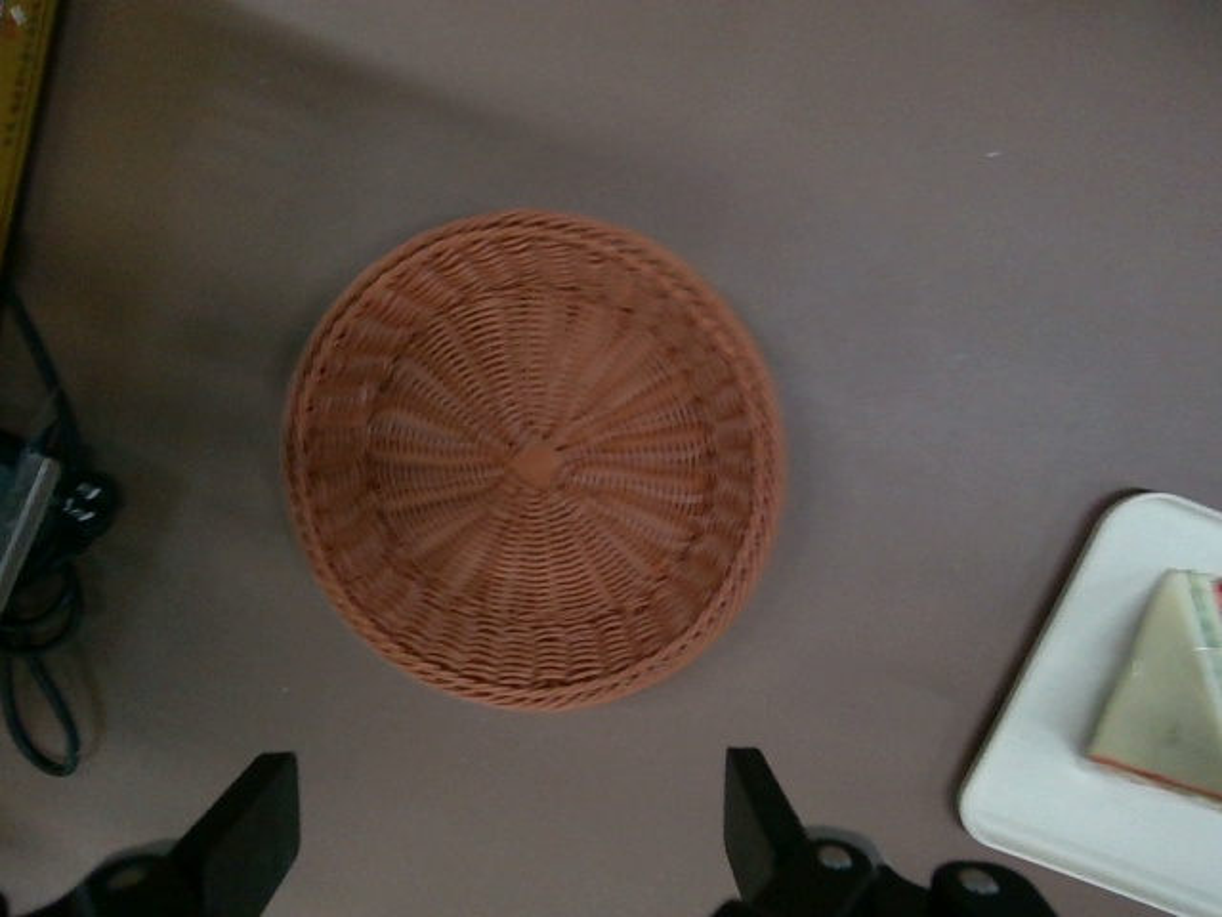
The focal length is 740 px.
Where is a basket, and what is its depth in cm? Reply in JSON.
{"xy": [535, 461], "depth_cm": 46.6}
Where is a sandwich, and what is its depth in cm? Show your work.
Pixel: (1169, 684)
Edges: (1154, 593), (1154, 780)
Span in the image = 780 − 593 = 187 px
True span ≈ 12.4 cm
Distance = focal length × true span ÷ span in the image = 740 × 12.4 ÷ 187 = 49.1 cm
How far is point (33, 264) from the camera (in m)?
0.47
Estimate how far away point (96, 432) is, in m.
0.49
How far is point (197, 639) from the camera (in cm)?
51.3
